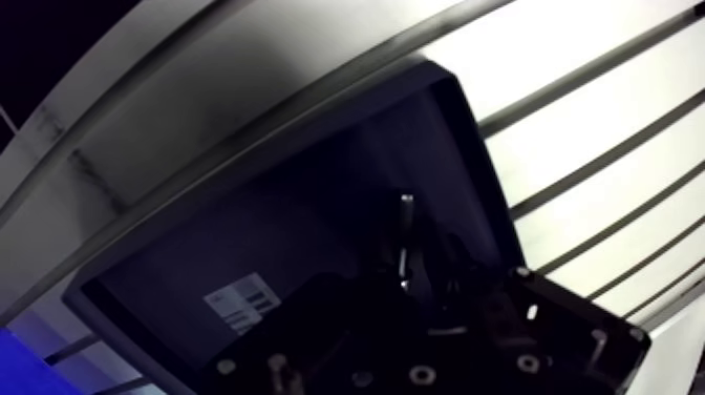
**Relative to the camera, is pixel <125, 160> farther off than the white label @ <243, 296>? (Y/N)**
N

**Tell me how far into the scene the bolt @ <406, 236> sits, measured from the camera. (Unit: m) Number only.**
0.172

**For this image, is pixel <670, 328> less than 0.1m away from the camera? (Y/N)**
N

